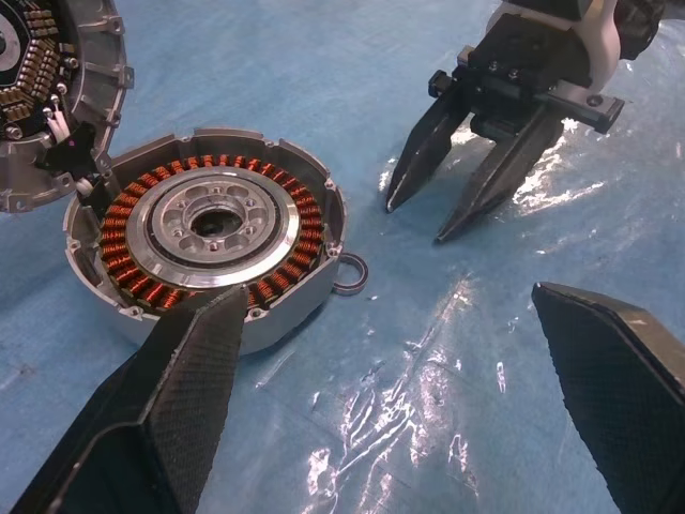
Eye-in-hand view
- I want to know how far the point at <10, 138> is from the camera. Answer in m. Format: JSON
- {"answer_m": 0.120}
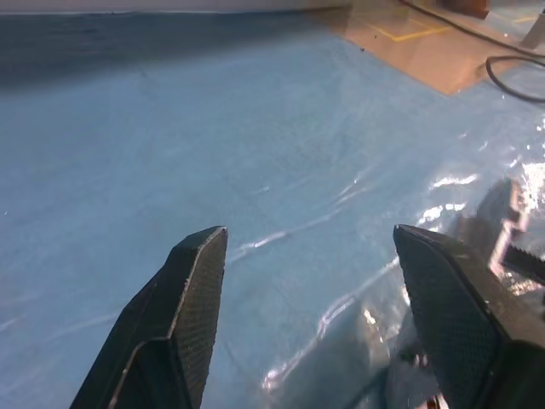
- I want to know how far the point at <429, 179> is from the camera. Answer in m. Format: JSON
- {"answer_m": 0.313}
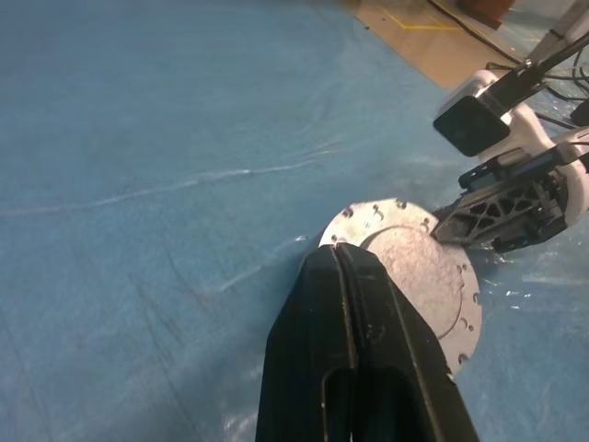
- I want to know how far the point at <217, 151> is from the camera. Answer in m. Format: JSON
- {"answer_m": 0.259}
